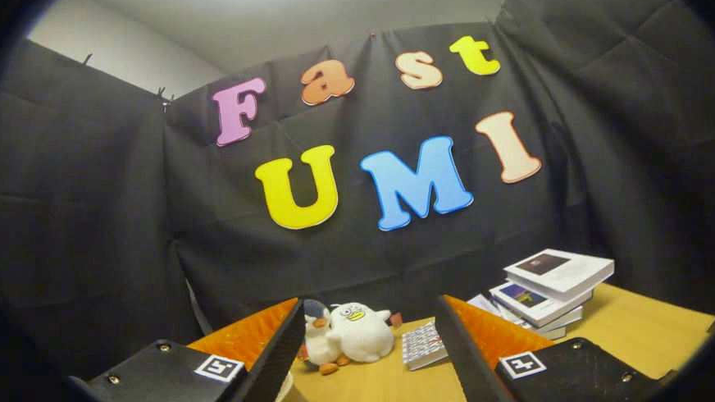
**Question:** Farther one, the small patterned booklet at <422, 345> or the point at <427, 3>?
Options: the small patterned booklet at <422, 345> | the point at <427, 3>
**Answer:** the point at <427, 3>

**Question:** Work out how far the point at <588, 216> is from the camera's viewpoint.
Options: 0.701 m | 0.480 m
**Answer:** 0.701 m

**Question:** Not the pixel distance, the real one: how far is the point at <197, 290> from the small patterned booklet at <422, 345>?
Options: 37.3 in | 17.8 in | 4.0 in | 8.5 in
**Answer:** 37.3 in

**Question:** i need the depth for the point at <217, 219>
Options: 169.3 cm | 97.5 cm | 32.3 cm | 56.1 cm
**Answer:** 97.5 cm

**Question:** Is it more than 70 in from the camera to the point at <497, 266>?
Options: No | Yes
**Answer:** No

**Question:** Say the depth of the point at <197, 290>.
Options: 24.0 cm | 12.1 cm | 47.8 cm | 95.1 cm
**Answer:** 95.1 cm

